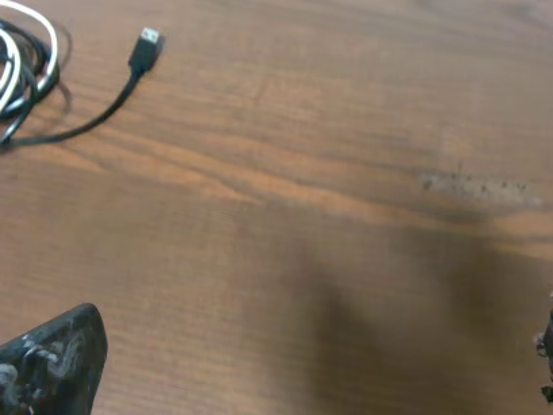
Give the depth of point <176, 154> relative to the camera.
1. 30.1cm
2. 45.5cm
1.
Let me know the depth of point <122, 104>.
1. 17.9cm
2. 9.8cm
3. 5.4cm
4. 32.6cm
4.
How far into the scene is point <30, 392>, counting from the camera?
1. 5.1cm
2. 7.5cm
2.
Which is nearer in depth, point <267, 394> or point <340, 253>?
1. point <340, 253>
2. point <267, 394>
2.
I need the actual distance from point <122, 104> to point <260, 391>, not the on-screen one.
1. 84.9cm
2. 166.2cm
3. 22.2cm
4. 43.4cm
3.
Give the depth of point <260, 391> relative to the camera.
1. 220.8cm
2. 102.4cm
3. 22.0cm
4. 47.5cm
3.
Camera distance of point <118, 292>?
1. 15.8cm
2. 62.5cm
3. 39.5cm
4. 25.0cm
4.
